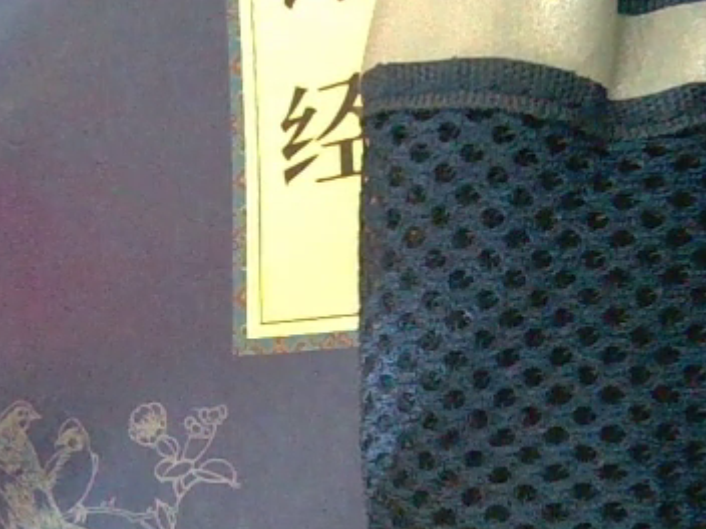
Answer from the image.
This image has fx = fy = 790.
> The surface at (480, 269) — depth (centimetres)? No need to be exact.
9 cm or so.
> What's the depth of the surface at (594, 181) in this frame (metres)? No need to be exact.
Roughly 0.09 m from the viewpoint.
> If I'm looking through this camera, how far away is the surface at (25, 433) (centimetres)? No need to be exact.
Roughly 14 cm from the viewpoint.
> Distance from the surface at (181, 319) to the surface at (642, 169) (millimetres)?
The distance is about 73 mm.
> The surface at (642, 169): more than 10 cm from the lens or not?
No.
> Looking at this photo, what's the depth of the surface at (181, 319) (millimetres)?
Maybe 126 mm.
